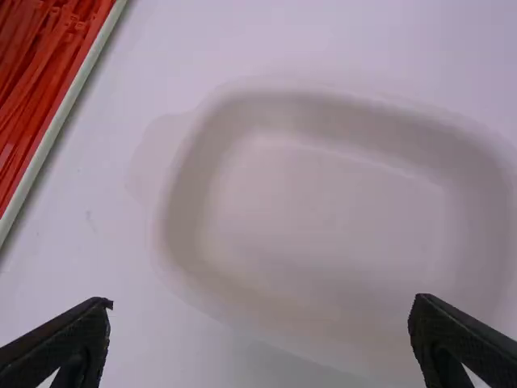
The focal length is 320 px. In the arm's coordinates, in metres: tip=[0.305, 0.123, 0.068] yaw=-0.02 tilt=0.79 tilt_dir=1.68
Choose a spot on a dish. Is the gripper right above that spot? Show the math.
Dish: at (323, 219)
Going straight down, the gripper lands at: (284, 309)
Gap right in the image ≈ 0.026 m
Gap up in the image ≈ 0.055 m
Image right, in the arm's axes = (cos(yaw), sin(yaw)) = (cos(-0.02), sin(-0.02)) = (1.000, -0.020)
Image up, in the arm's axes = (-sin(yaw), cos(yaw)) = (0.020, 1.000)
Move = gap right × image right + gap up × image up = 0.026 × (1.000, -0.020) + 0.055 × (0.020, 1.000) = (0.027, 0.054) m
New position = tip + move = (0.305, 0.123) + (0.027, 0.054) = (0.332, 0.177) m
Length of the move = √(0.027² + 0.054²) = 0.060 m
Lined up (within 0.02 m)? 0.060 ≥ 0.02, so no
